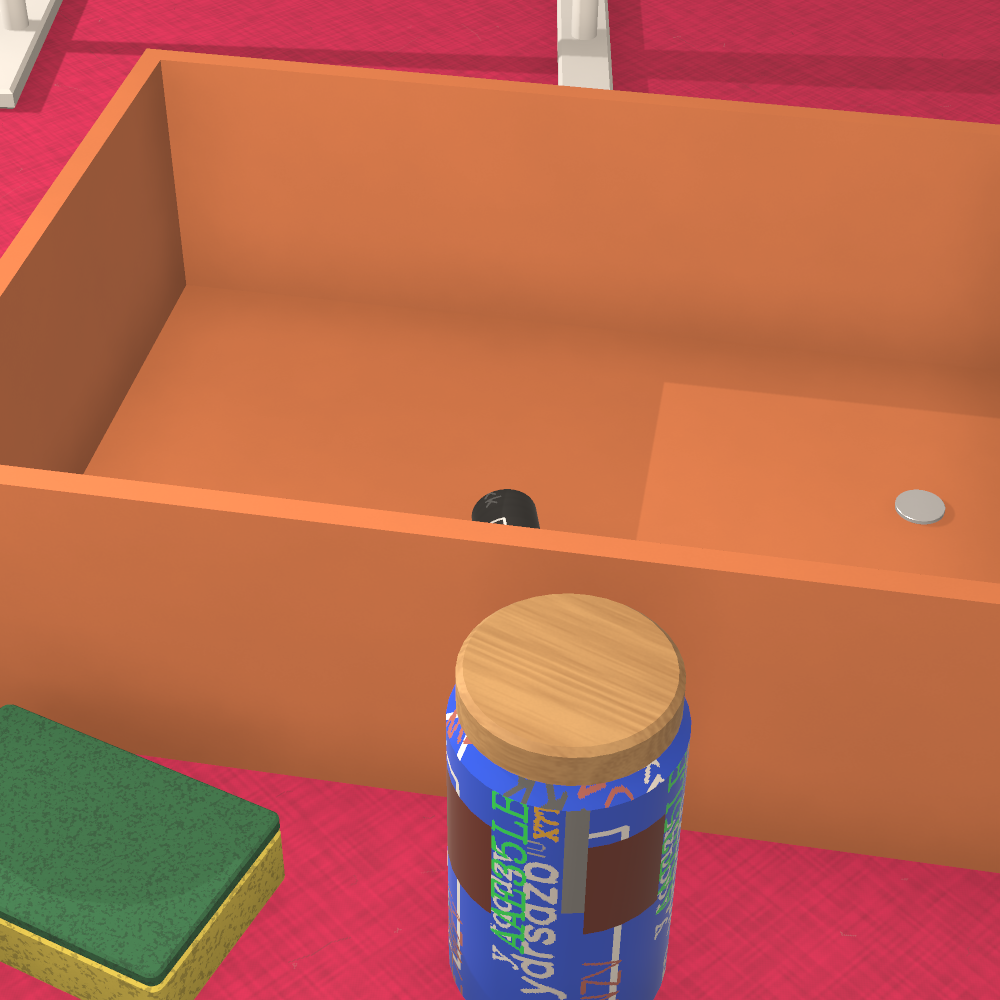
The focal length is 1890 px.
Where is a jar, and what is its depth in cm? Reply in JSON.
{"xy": [564, 801], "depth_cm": 50.7}
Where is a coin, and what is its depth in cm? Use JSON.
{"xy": [920, 507], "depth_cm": 77.5}
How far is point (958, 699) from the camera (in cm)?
58.9
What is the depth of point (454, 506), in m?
0.776
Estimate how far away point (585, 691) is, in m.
0.514
